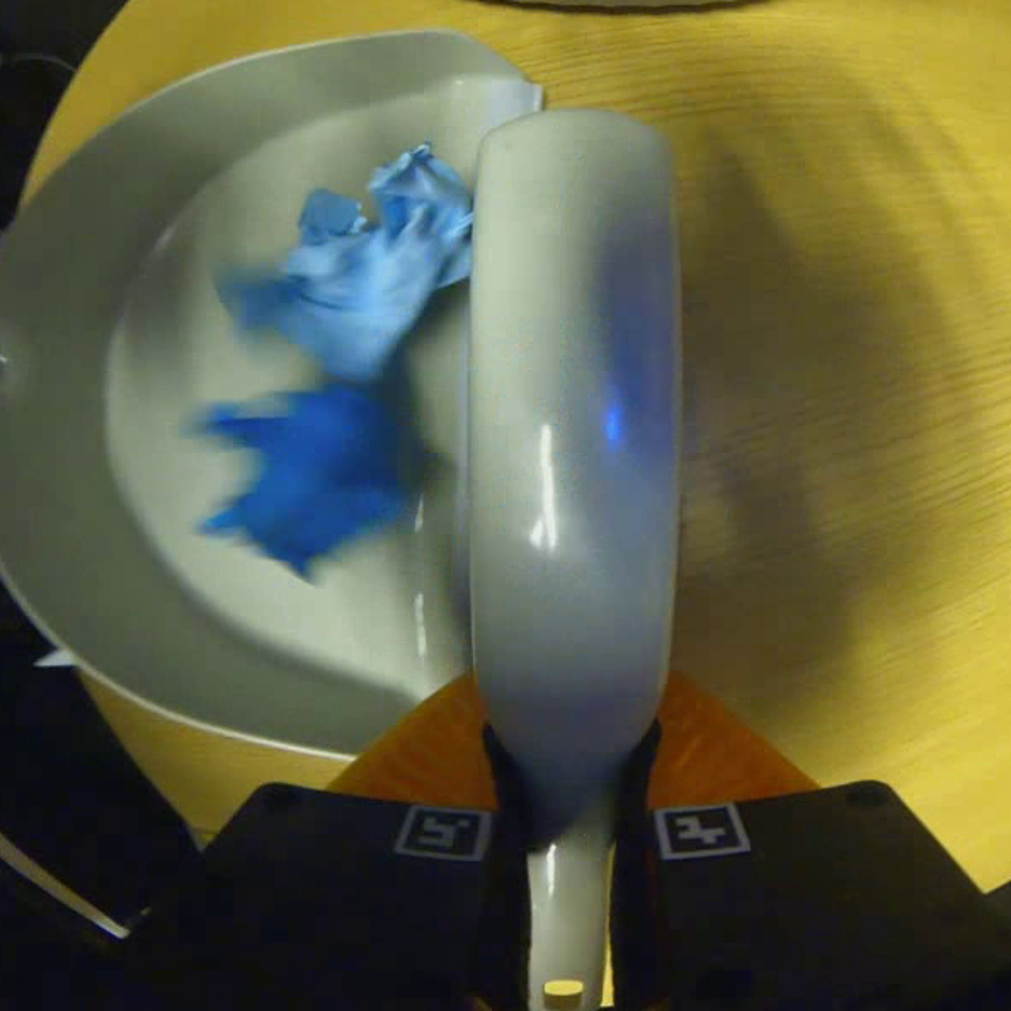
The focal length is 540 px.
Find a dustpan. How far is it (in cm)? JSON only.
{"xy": [152, 337], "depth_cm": 14.5}
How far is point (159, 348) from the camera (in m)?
0.145
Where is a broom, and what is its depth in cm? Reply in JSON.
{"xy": [569, 439], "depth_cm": 8.3}
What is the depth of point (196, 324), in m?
0.143
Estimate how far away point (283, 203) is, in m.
0.141
